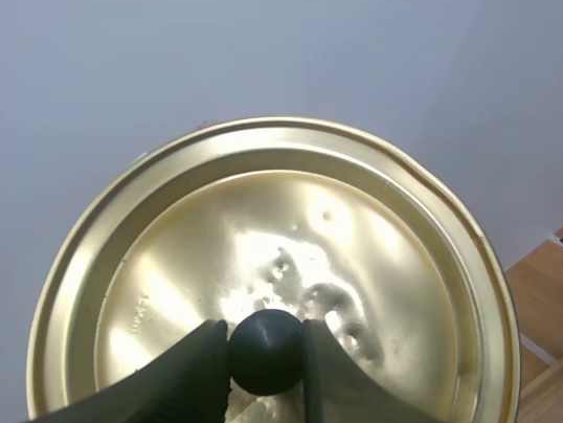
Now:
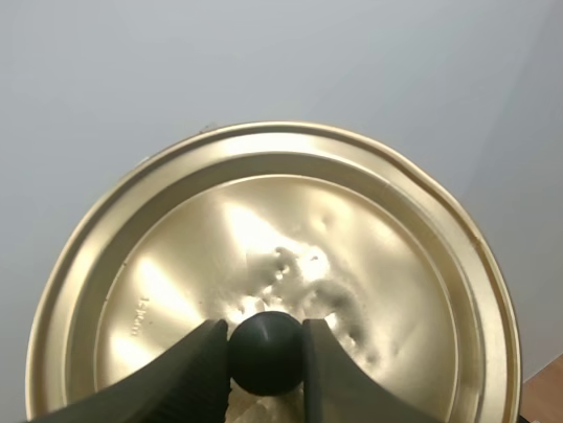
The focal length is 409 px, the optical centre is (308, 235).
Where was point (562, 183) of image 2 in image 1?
out of view
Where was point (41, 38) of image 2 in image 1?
out of view
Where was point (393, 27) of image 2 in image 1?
out of view
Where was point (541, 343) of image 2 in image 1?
[515, 240]
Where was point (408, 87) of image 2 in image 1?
out of view
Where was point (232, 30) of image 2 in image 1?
out of view
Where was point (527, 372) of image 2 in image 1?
hidden
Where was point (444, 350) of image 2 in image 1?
moved
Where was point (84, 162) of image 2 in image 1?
out of view
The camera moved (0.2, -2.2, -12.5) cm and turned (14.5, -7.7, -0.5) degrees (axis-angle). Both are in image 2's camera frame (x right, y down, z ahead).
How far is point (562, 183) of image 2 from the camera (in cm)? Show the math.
Match in image 1: out of view, so can't triangulate
Depth by eye ≈ 58.1 cm
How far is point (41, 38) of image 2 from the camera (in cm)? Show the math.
Match in image 1: out of view, so can't triangulate
Depth by eye ≈ 32.9 cm
